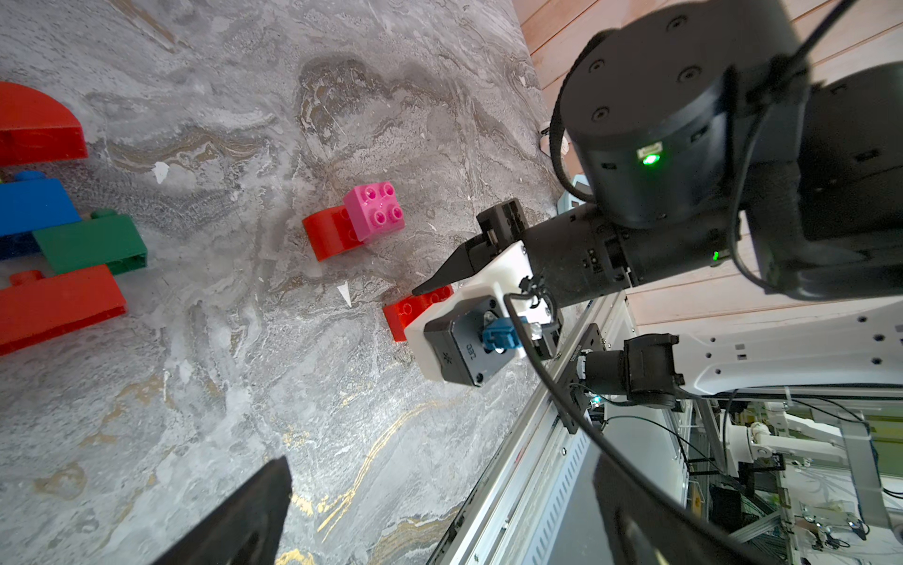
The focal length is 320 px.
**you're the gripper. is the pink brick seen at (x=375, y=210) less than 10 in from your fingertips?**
yes

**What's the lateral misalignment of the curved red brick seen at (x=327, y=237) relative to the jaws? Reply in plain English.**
That's 3.4 in to the left.

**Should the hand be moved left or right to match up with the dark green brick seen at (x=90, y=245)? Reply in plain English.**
That's left.

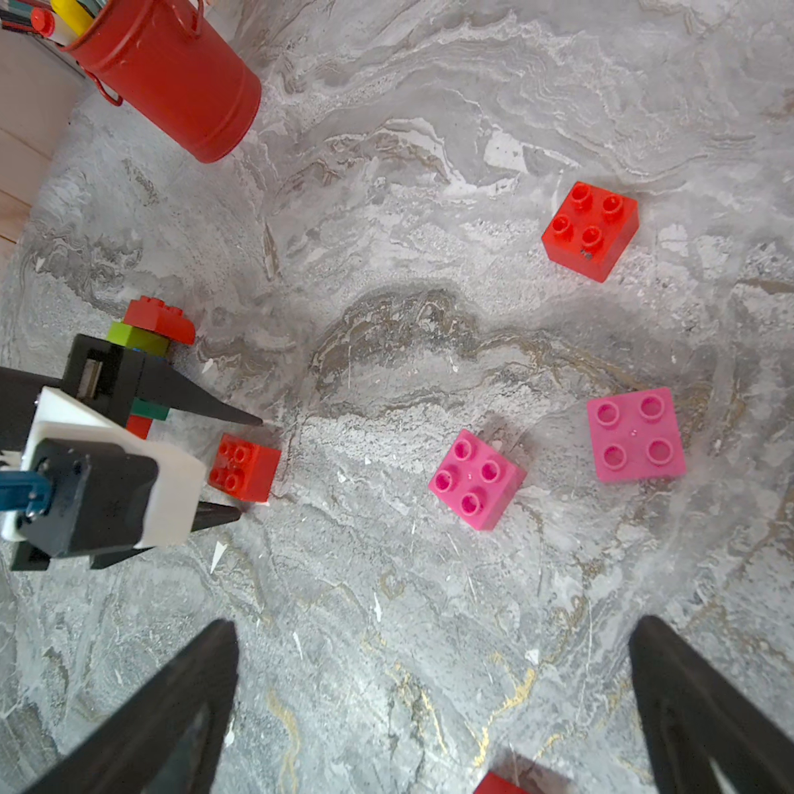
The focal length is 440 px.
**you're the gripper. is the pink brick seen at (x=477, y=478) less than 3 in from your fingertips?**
no

